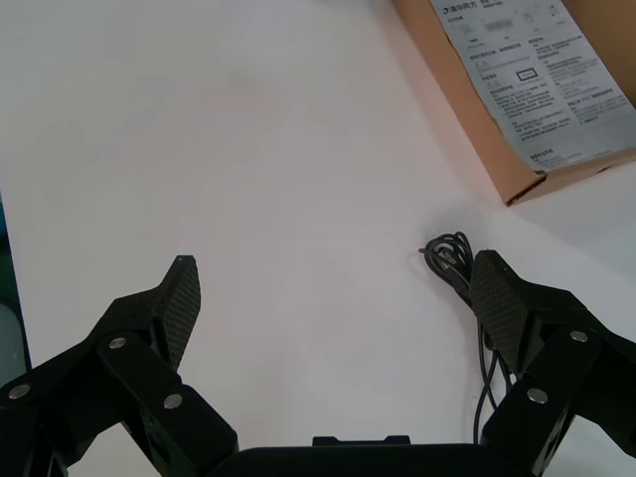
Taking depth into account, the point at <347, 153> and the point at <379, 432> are 21 cm apart.
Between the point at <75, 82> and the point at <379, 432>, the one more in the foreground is the point at <379, 432>.
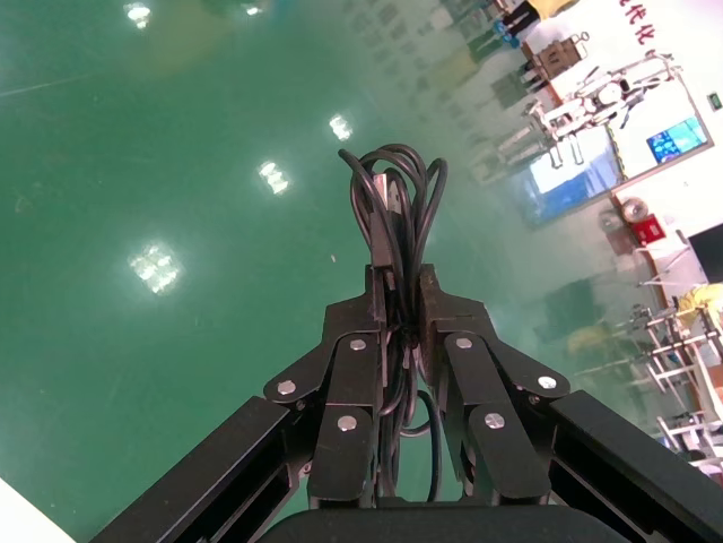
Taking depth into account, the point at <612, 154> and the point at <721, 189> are 109 cm apart.
